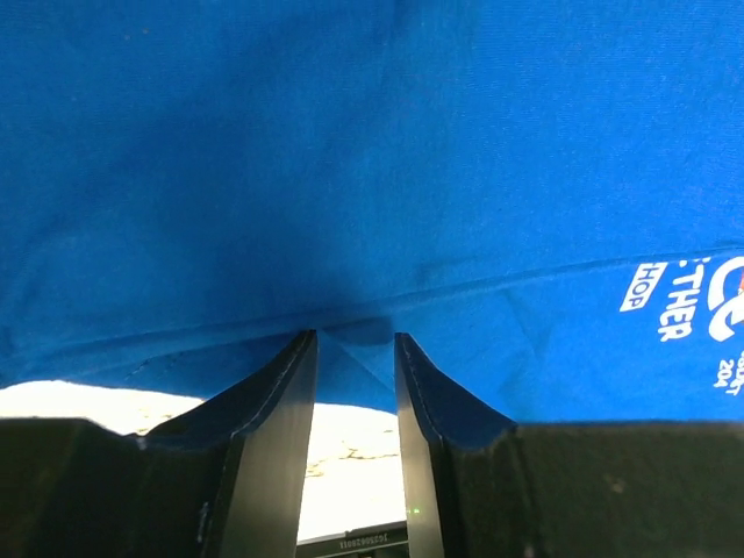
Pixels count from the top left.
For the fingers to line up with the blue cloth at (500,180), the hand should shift 4.3 centimetres right.
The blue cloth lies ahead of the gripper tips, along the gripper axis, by 2.7 centimetres.
